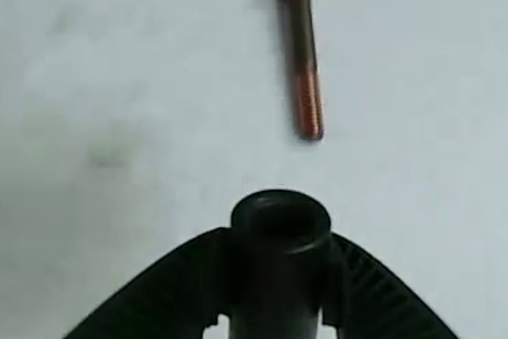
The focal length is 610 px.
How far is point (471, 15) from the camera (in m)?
0.291
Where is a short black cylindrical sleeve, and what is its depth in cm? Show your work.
Pixel: (279, 304)
Opposite edges: (226, 282), (328, 288)
Size in the image = √((328 − 226)² + (288 − 282)²) = 102 px
Real size ≈ 2.2 cm
Depth = focal length × real size / size in the image = 610 × 2.2 / 102 = 13.2 cm
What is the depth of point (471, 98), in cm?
27.2
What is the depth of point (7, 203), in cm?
21.1
